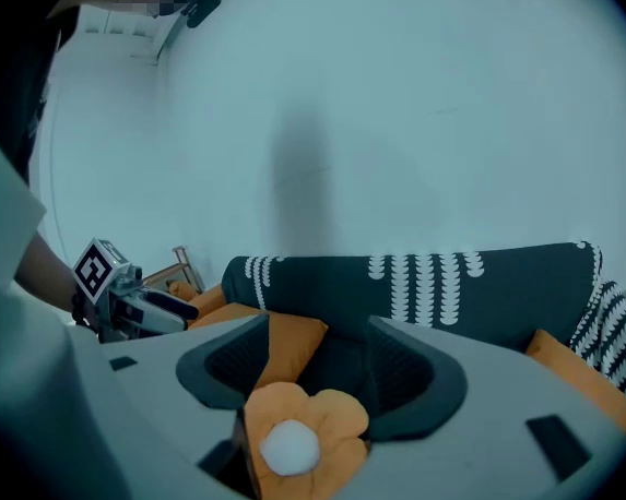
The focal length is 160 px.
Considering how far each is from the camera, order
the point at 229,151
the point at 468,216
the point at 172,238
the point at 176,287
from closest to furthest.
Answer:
the point at 468,216, the point at 229,151, the point at 176,287, the point at 172,238

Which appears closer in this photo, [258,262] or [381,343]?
[381,343]

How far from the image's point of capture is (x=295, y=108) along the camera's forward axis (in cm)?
42.2

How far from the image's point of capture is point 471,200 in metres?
0.30

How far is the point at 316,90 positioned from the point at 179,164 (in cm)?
107.1

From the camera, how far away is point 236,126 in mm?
557

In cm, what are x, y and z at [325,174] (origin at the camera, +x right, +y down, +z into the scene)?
(3.5, -22.8, 46.5)

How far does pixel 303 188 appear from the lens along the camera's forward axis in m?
0.52

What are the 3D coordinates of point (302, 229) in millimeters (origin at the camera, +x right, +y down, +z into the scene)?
(-39, -72, 582)

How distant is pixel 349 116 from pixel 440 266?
46.5cm

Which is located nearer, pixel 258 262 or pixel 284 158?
pixel 284 158

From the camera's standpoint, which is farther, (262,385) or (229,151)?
(229,151)

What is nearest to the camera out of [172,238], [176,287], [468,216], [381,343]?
[381,343]

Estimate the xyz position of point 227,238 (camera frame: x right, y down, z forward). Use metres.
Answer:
(-0.462, -0.059, 0.843)

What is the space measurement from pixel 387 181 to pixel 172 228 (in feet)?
4.84

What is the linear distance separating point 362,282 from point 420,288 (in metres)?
0.16

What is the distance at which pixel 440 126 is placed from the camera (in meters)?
0.27

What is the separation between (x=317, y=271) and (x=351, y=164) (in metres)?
0.35

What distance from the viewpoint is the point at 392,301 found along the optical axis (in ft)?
1.37

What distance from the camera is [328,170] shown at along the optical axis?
17.95 inches

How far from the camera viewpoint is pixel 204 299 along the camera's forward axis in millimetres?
730

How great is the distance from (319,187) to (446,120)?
39.0 centimetres

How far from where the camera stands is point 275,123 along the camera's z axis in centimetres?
47.4
